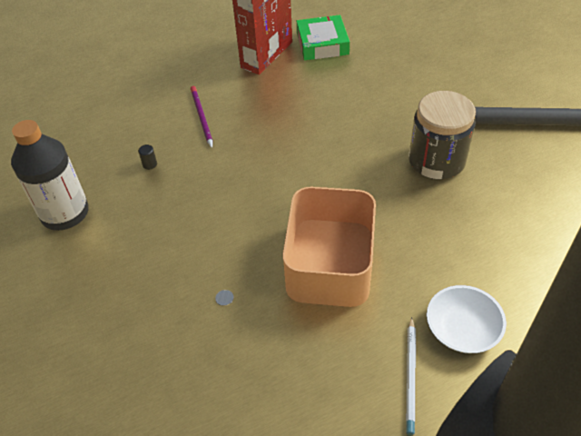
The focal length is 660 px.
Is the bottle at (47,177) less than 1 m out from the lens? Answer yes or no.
yes
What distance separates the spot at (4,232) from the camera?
0.880 m
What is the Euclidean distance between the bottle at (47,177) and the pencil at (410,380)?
0.493 m
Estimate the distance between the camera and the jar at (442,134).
0.847 m
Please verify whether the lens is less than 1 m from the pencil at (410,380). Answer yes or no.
yes
